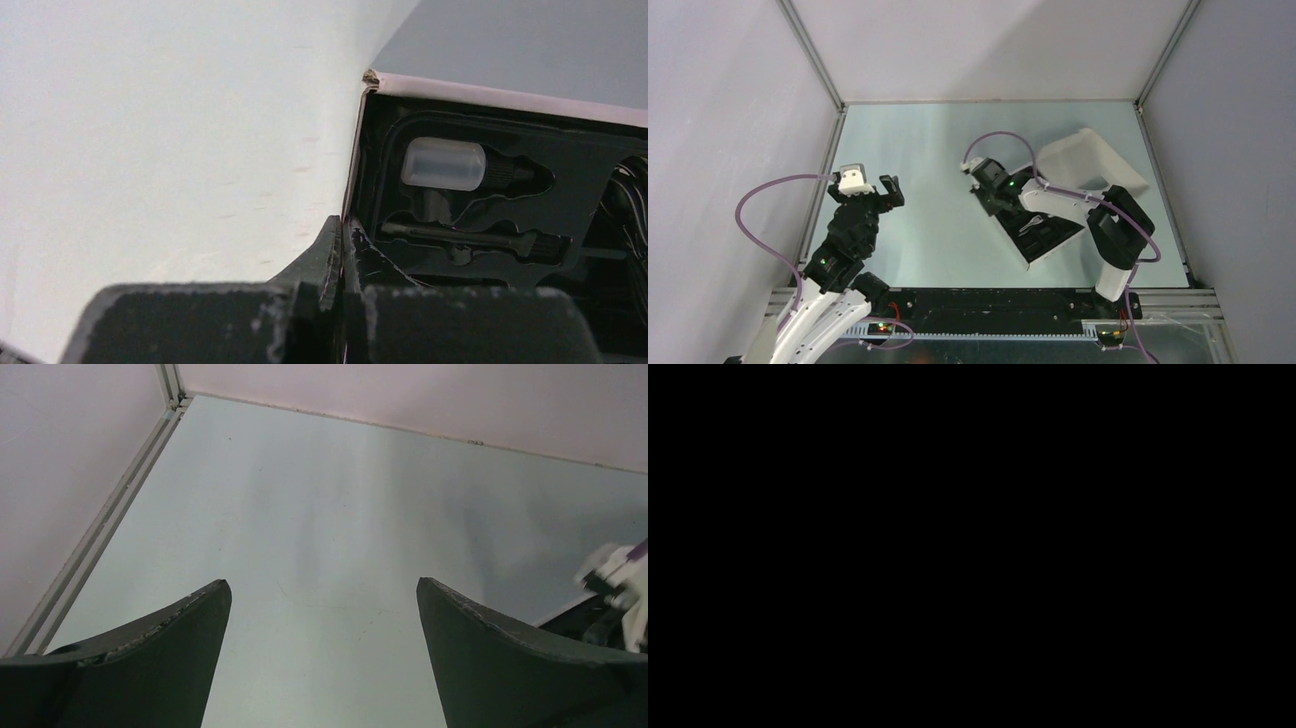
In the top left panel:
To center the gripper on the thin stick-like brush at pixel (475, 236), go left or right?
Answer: right
